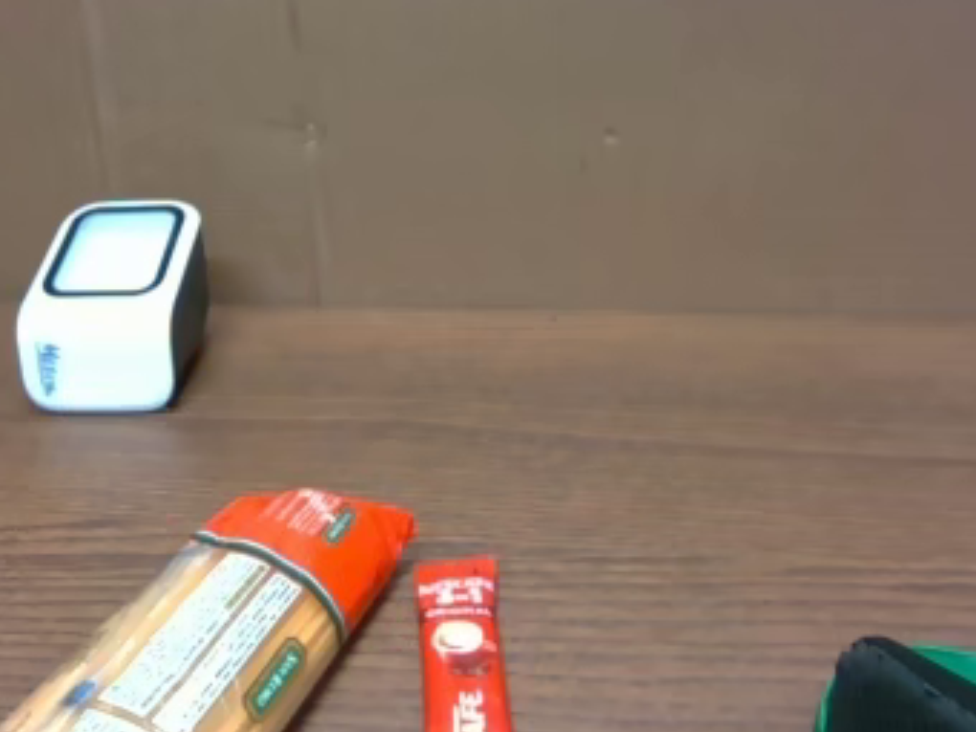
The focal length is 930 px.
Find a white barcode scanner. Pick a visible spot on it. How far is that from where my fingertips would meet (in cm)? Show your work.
Where the fingertips would meet: at (386, 680), depth ≈ 9.5 cm
White barcode scanner: at (119, 297), depth ≈ 52.1 cm
Ahead = object depth − fingertip depth = 52.1 − 9.5 = 42.6 cm
Right of the fingertips ≈ -15.0 cm
Down from the fingertips ≈ -5.8 cm
Straight-line distance = √(ahead² + right² + down²) = √(42.6² + (-15.0)² + (-5.8)²) = 45.5 cm
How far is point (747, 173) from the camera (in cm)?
56.7
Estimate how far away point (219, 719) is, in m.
0.286
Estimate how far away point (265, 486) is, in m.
0.455
